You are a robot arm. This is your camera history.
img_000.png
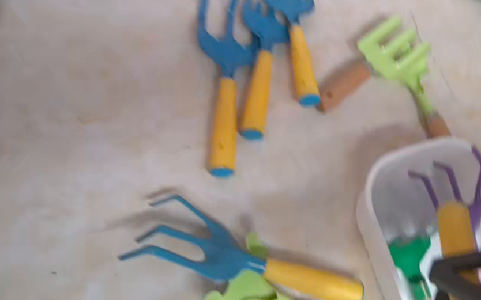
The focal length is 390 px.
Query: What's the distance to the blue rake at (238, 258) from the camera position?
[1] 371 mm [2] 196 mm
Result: 1
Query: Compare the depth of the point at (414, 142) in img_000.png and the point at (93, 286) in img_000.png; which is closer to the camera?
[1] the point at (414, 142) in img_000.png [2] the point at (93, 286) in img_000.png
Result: 2
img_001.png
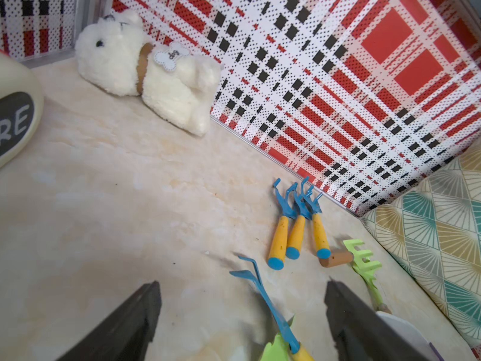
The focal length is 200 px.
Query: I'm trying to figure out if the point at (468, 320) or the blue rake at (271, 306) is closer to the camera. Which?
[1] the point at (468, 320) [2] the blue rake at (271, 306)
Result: 2
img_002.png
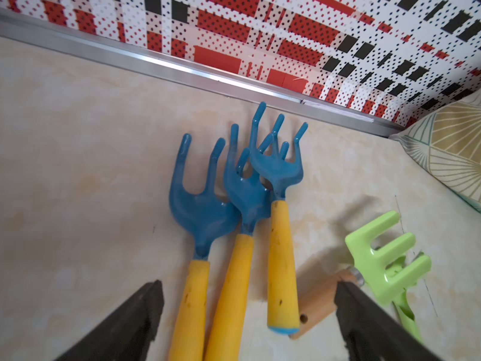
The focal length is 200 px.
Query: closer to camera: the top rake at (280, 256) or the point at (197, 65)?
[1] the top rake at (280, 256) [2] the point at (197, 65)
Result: 1
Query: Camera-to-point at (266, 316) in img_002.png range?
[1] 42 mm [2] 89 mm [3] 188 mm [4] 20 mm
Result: 3
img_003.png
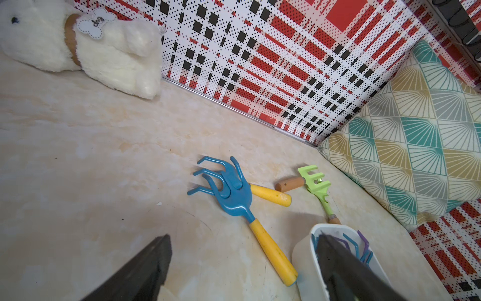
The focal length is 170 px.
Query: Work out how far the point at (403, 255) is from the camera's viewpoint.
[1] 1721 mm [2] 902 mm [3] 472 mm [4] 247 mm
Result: 3
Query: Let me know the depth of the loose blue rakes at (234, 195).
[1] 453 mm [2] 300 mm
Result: 2
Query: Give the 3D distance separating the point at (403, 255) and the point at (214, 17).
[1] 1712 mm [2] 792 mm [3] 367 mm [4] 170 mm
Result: 2
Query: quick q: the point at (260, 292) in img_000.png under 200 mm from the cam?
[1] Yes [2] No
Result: 2
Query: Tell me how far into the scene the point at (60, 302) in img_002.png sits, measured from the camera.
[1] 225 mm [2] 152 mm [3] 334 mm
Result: 2
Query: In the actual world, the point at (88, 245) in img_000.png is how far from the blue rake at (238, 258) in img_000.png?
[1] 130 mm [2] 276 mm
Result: 1
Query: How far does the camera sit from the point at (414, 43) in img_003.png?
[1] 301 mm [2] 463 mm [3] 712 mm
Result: 2
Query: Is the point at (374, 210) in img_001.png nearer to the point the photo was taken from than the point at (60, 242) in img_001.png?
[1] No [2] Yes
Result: 1
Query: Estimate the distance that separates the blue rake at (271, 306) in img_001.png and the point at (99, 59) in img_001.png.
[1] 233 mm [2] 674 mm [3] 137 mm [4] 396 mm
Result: 4
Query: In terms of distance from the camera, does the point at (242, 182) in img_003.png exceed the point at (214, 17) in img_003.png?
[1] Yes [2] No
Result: 2
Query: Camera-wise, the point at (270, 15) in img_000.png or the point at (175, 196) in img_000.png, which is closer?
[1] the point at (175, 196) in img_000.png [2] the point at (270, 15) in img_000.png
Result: 1
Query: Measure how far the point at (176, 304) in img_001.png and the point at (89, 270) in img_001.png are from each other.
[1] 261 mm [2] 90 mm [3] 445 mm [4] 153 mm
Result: 2
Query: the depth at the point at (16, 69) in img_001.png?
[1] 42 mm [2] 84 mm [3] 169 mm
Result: 3
